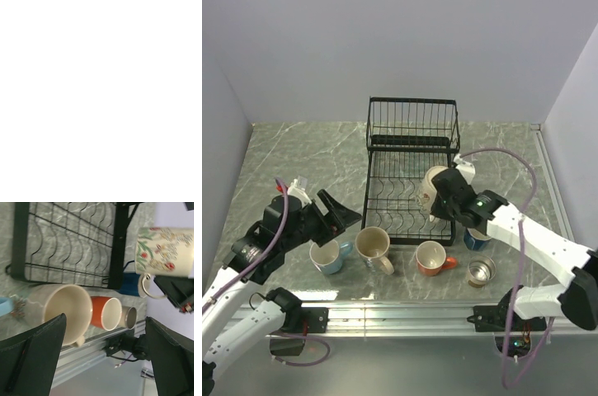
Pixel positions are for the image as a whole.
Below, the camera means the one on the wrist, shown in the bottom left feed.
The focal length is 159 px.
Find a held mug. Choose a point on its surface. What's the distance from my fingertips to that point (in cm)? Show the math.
Where the fingertips would meet: at (105, 318), depth: about 14.9 cm
Held mug: at (165, 251), depth: about 29.8 cm
Ahead = object depth - fingertip depth = 29.8 - 14.9 = 14.9 cm
Right of the fingertips: about 10.8 cm
Down from the fingertips: about -10.9 cm
Distance = sqrt(ahead^2 + right^2 + down^2) = sqrt(14.9^2 + 10.8^2 + (-10.9)^2) = 21.4 cm
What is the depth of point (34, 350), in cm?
9.0
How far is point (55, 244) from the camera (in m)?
0.35
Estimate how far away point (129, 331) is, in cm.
67.8
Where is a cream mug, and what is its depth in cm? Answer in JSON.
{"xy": [62, 308], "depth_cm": 29.9}
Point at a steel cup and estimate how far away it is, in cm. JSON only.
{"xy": [128, 317], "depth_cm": 55.0}
